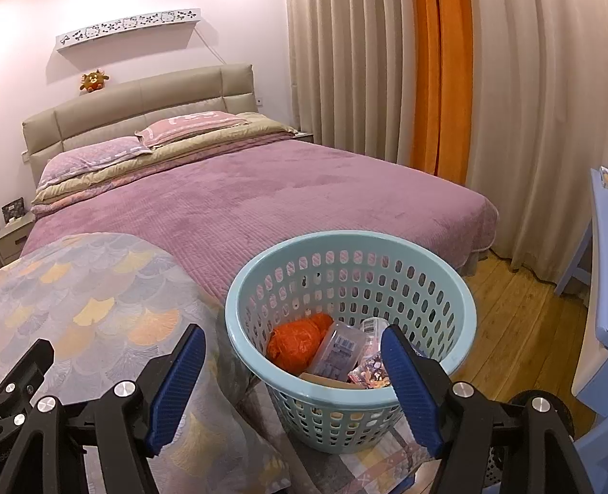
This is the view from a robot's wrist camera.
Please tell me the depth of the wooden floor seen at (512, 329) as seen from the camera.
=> 105.2 cm, roughly.
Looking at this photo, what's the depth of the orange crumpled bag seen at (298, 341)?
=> I'd estimate 37.1 cm.
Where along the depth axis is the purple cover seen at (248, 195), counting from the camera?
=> The camera is 104.3 cm from the purple cover seen at (248, 195).
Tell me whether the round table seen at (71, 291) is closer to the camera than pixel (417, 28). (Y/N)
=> Y.
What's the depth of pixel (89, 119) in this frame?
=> Estimated at 154.0 cm.
